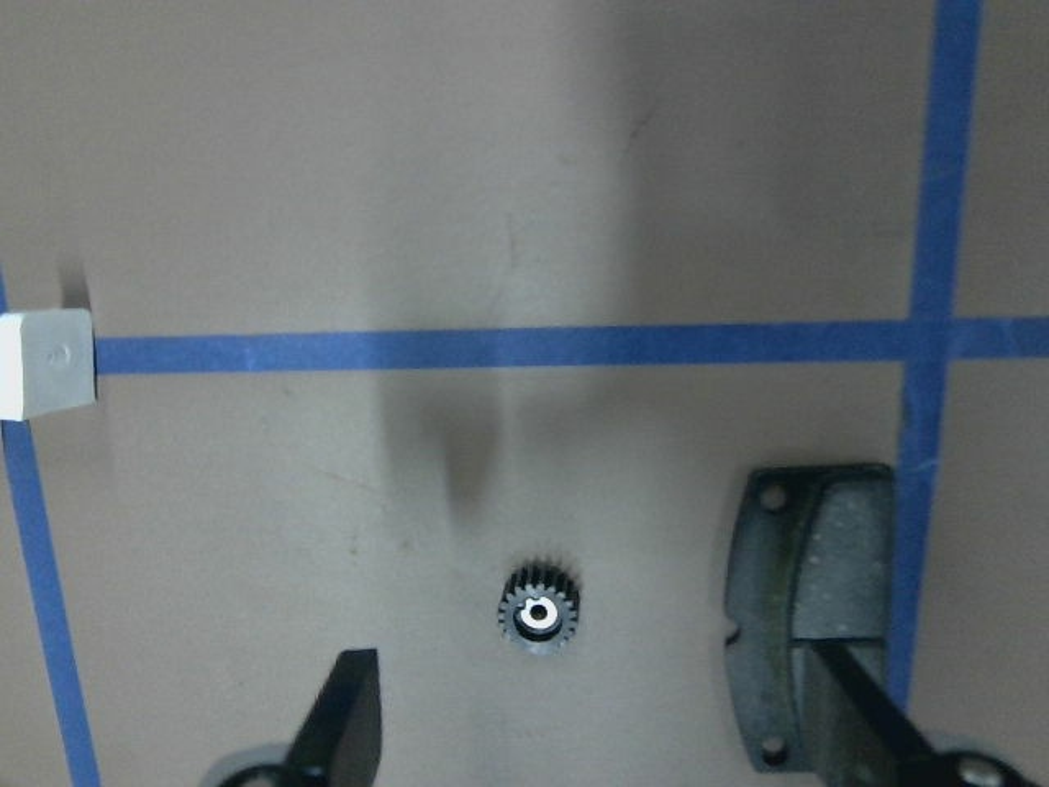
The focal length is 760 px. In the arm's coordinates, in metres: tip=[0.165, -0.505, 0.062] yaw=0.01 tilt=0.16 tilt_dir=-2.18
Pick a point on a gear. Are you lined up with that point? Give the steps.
Gear: at (541, 594)
Going straight down, the gripper lands at: (590, 552)
Gap right in the picture ~ -0.013 m
Gap up in the picture ~ -0.010 m
Picture right, in the arm's axes = (cos(yaw), sin(yaw)) = (cos(0.01), sin(0.01)) = (1.000, 0.010)
Picture up, in the arm's axes = (-sin(yaw), cos(yaw)) = (-0.010, 1.000)
Move = gap right * picture right + gap up * picture up = -0.013 * (1.000, 0.010) + (-0.010) * (-0.010, 1.000) = (-0.013, -0.010) m
Target = tip + move = (0.165, -0.505) + (-0.013, -0.010) = (0.152, -0.515) m
Length of the move = sqrt((-0.013)**2 + (-0.010)**2) = 0.016 m
Lined up (within 0.02 m)? 0.016 < 0.02, so yes
